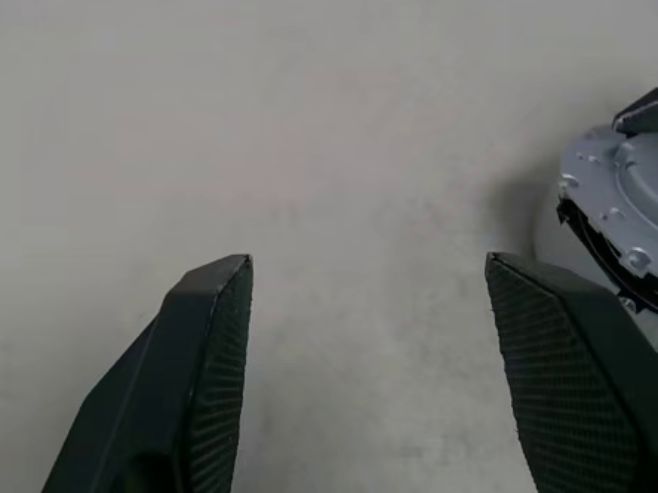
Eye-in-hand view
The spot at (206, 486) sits 0.068 metres from the camera.
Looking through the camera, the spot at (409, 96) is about 0.258 metres away.
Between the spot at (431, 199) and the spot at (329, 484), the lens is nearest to the spot at (329, 484).
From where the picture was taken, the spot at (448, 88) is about 0.265 metres away.
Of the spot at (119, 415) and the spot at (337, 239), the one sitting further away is the spot at (337, 239).
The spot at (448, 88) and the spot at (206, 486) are 0.232 metres apart.
